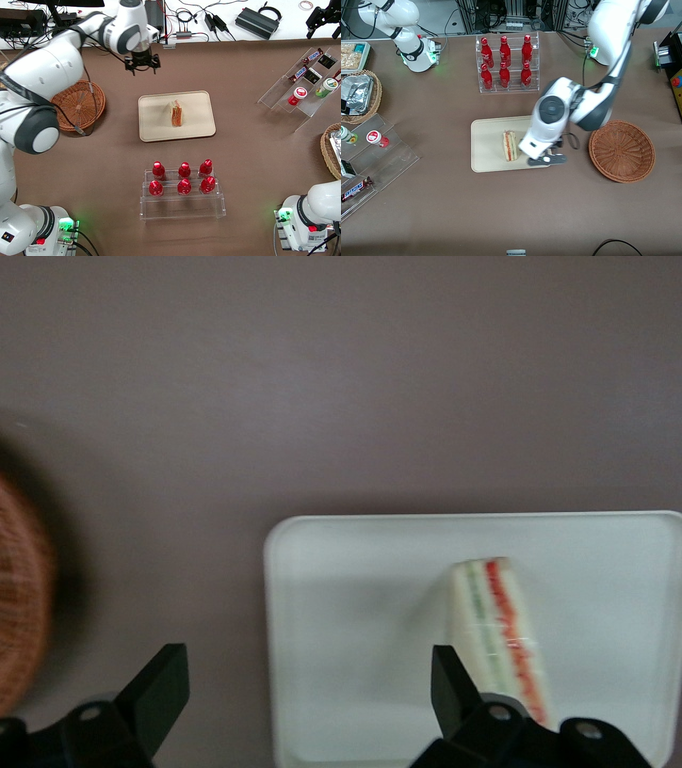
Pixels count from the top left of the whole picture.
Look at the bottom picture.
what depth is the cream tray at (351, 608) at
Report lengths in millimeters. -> About 371 mm.
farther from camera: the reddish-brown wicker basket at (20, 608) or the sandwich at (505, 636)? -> The reddish-brown wicker basket.
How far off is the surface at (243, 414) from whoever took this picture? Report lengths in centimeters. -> About 34.3 cm.
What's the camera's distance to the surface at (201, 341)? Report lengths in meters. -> About 0.332 m.
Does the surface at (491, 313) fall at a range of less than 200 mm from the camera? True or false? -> False.
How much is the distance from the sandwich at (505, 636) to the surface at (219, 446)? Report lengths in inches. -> About 10.6 in.
